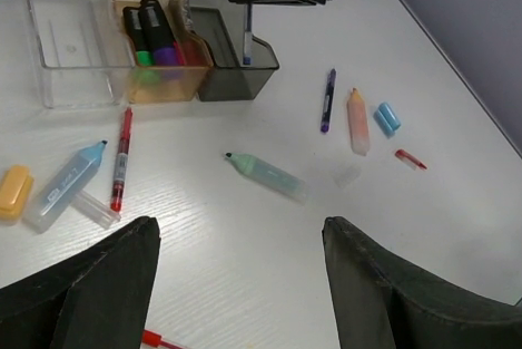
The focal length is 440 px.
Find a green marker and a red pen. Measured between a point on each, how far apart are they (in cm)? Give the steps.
Green marker: at (247, 164), depth: about 46.9 cm
Red pen: at (124, 147), depth: about 42.3 cm
Gap across the image: about 12.0 cm
Depth gap = 46.9 - 42.3 = 4.6 cm
Straight-line distance = sqrt(gap across the image^2 + depth gap^2) = sqrt(12.0^2 + 4.6^2) = 12.9 cm
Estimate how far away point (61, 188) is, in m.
0.374
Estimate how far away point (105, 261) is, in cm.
10.0
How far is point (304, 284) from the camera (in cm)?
44.1
